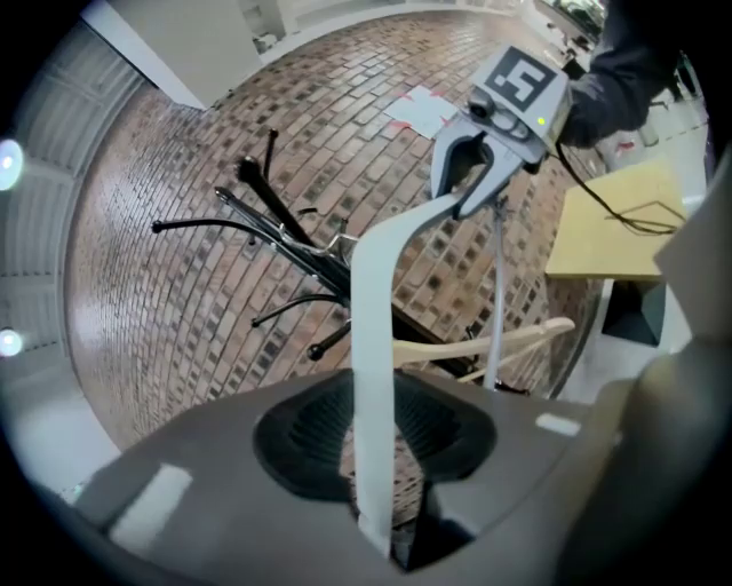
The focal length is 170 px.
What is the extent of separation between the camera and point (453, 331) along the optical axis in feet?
1.746

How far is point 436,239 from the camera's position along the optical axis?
0.508 metres

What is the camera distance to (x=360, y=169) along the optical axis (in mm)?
478

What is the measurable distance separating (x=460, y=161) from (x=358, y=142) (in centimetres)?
46.1

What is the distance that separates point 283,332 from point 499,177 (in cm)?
59.6

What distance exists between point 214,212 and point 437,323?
84.9 cm

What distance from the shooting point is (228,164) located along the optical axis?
0.441 meters

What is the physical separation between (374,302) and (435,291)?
46.1cm

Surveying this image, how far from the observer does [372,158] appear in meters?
0.476

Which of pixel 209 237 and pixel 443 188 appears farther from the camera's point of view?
pixel 209 237

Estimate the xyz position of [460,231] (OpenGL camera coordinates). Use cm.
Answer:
(30.4, 19.0, -51.0)

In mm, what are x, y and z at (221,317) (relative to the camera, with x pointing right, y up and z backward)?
(-496, -95, -480)

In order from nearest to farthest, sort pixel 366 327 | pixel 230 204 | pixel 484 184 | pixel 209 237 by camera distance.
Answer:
1. pixel 366 327
2. pixel 484 184
3. pixel 230 204
4. pixel 209 237

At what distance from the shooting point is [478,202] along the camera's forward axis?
15.9 cm

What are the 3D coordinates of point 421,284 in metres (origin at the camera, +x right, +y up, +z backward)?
(0.165, 0.016, -0.515)

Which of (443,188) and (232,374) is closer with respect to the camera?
(443,188)

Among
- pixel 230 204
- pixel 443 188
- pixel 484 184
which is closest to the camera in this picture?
pixel 484 184

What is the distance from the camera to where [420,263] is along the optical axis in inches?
20.08

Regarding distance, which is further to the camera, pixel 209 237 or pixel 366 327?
pixel 209 237

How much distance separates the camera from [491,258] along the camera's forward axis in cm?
52.3

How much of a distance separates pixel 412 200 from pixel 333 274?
39.0 cm

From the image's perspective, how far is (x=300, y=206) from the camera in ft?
1.560

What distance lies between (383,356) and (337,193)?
513 mm
